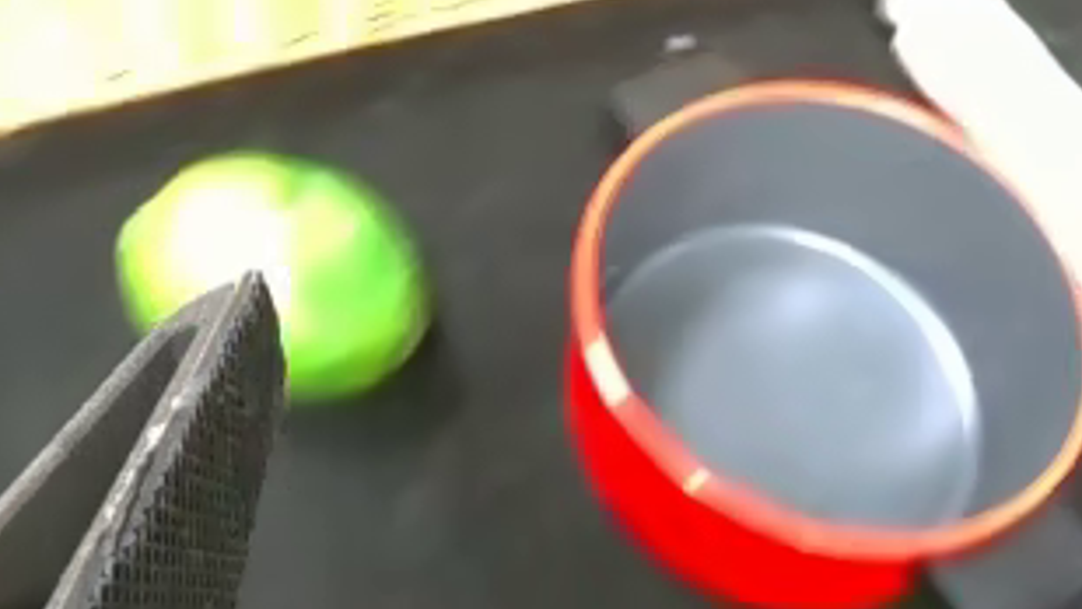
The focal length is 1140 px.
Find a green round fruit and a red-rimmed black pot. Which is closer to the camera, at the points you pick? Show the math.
Green round fruit: at (257, 211), depth ~ 30.0 cm
Red-rimmed black pot: at (842, 348), depth ~ 37.6 cm
Comparison: 30.0 < 37.6
Closer: green round fruit
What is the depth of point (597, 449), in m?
0.31
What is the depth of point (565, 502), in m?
0.34
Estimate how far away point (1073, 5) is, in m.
0.47
